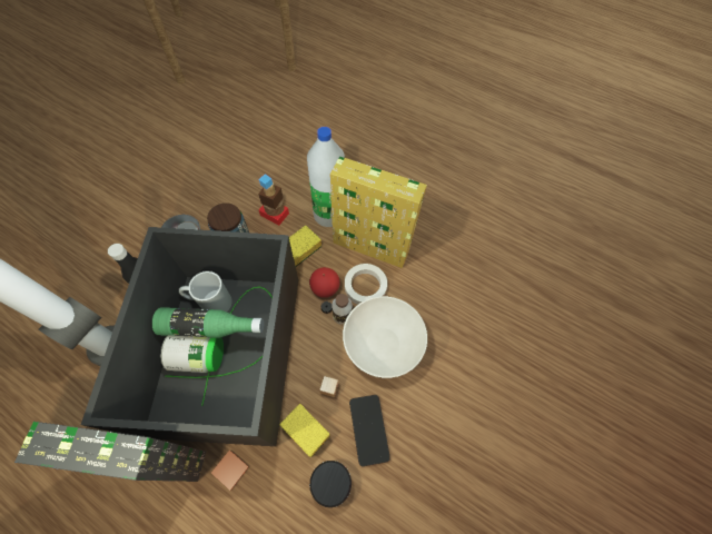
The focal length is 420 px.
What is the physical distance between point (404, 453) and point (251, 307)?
494 millimetres

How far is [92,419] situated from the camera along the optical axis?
0.707 metres

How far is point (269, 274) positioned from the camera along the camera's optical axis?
1.032m

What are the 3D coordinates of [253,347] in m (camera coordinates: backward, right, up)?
(-0.993, -0.246, -0.193)

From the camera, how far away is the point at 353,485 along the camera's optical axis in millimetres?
866

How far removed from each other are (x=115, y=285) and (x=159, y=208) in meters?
0.248

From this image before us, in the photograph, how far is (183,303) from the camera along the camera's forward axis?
1042mm

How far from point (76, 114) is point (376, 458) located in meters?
1.382

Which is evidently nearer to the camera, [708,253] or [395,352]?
[395,352]

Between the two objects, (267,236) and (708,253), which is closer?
(267,236)

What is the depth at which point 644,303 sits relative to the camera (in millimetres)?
1076

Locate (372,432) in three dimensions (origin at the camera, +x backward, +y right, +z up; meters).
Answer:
(-0.907, 0.035, -0.360)

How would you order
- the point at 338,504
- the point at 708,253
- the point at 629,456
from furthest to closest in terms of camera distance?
the point at 708,253
the point at 629,456
the point at 338,504

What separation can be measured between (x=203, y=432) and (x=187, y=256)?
0.429 m

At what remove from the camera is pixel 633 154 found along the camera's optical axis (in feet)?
4.316

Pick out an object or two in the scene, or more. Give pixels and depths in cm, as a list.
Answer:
- bottle [342,308]: 95.7 cm
- can [330,484]: 83.5 cm
- tile [229,470]: 86.5 cm

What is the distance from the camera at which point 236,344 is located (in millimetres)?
996

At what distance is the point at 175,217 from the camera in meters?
1.121
